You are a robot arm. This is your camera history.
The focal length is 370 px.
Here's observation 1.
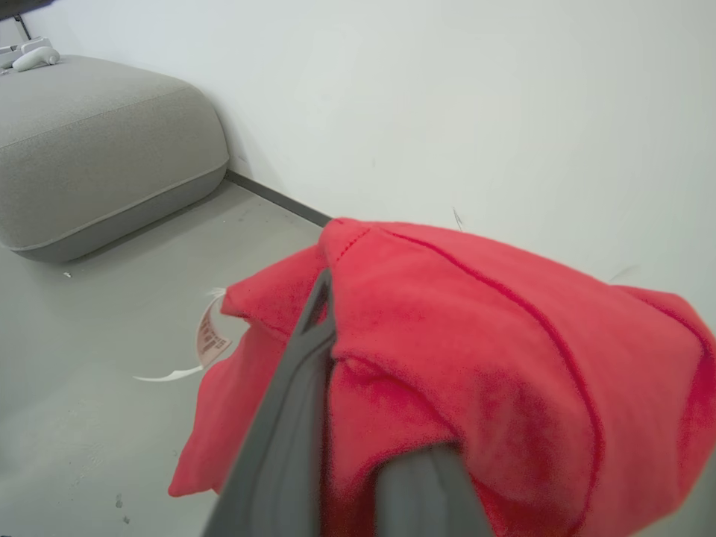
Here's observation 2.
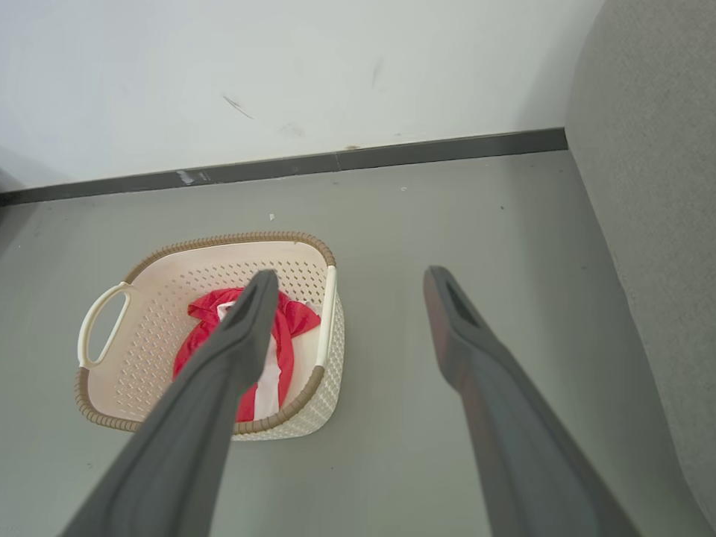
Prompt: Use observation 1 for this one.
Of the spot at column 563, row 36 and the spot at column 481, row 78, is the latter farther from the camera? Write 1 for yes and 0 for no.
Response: 1

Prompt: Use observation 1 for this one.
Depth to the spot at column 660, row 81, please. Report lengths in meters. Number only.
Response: 0.379

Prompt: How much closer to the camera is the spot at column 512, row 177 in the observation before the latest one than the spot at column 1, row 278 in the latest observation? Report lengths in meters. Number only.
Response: 0.230

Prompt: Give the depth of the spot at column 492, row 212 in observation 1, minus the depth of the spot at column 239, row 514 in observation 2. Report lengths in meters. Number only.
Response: 0.127

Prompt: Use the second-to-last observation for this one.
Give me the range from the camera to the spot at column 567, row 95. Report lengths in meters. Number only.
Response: 0.429

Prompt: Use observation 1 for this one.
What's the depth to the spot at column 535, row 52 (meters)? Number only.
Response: 0.424

